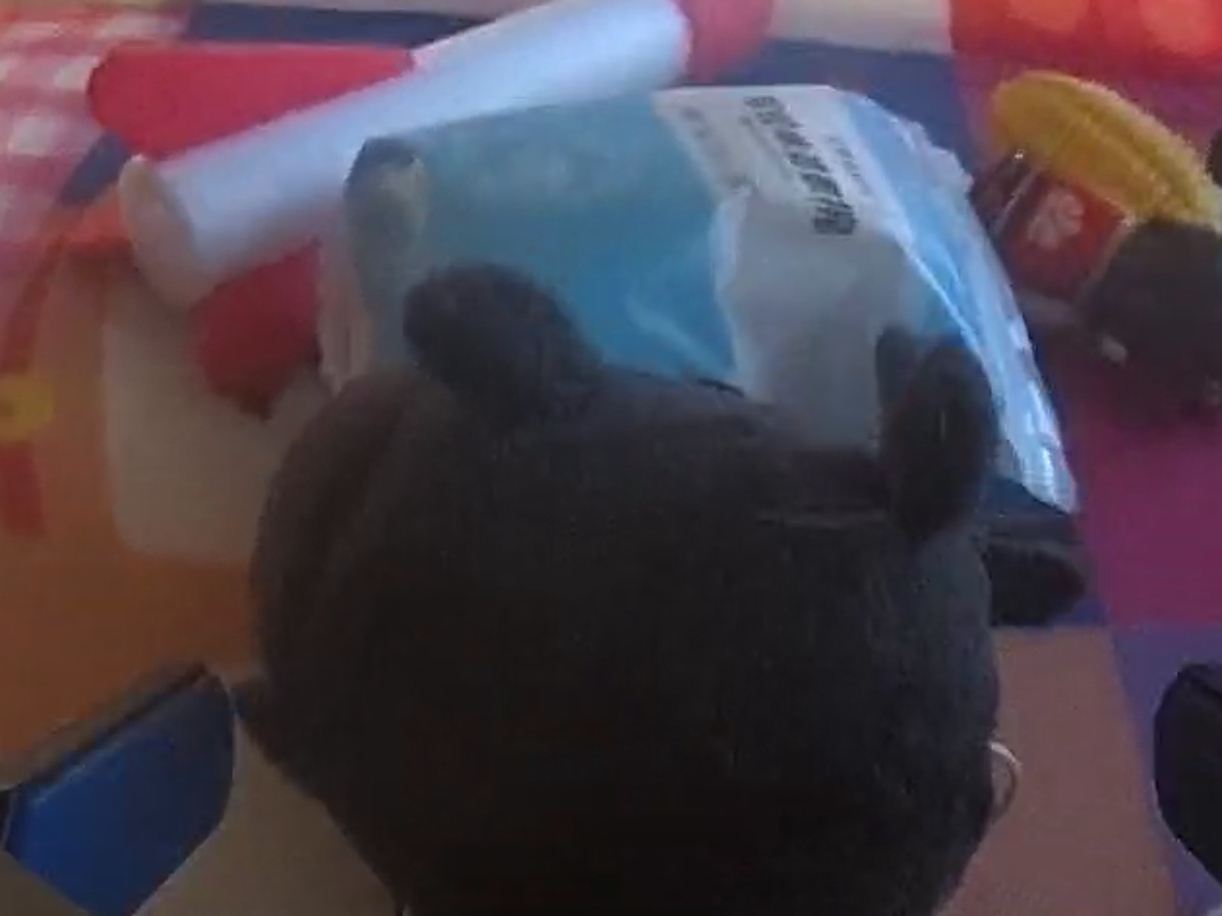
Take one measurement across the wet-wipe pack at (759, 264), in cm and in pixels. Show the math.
True size: about 11.0 cm
Opposite edges: (347, 191), (1018, 311)
Size in the image = sqrt((1018 - 347)^2 + (311 - 191)^2) = 682 px
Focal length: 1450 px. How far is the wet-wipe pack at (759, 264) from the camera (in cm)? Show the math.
Depth = focal length * true size / size in the image = 1450 * 11.0 / 682 = 23.4 cm
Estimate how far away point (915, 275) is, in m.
0.217
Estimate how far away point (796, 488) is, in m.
0.130
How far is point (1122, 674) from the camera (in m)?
0.210
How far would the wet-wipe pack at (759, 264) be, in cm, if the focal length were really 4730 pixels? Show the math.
Depth = focal length * true size / size in the image = 4730 * 11.0 / 682 = 76.3 cm
